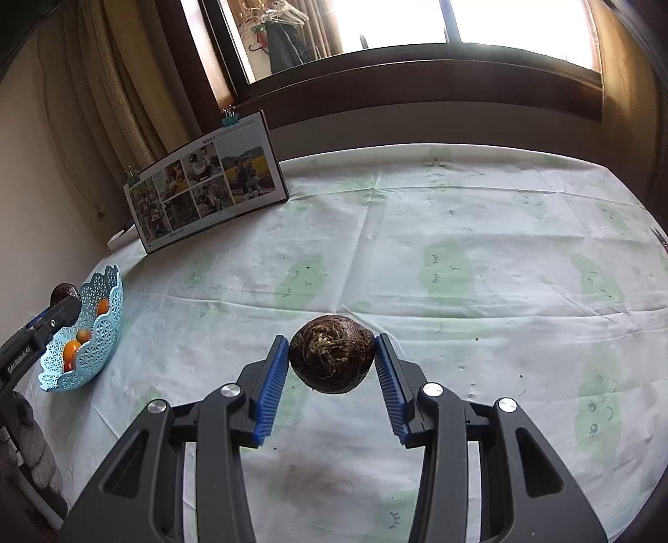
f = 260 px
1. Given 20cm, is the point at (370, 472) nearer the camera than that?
yes
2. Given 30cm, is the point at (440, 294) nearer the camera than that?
yes
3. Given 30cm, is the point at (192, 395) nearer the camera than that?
yes
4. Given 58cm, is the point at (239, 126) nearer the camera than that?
yes
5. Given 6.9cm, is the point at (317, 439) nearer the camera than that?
no
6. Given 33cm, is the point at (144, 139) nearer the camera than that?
no
